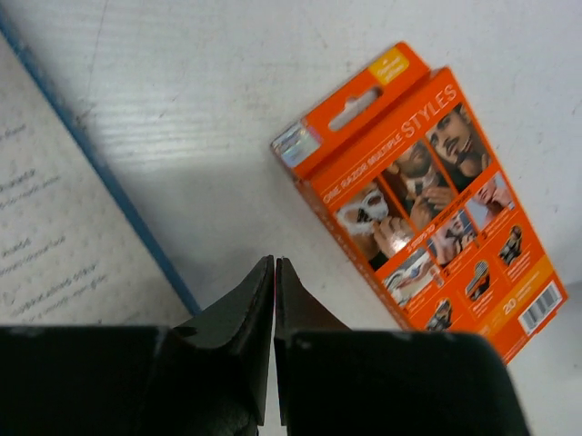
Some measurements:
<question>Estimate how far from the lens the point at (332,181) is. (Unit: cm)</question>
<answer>It's about 17.1 centimeters away.</answer>
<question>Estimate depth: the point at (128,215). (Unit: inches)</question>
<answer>Around 5.6 inches.</answer>
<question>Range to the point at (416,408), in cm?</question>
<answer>About 2.9 centimeters from the camera.</answer>
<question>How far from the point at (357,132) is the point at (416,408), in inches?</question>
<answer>About 6.6 inches, straight-line.</answer>
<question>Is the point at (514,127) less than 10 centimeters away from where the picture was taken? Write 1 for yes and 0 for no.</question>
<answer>0</answer>
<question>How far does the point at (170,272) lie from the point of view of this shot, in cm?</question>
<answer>The point at (170,272) sits about 15.3 centimeters away.</answer>
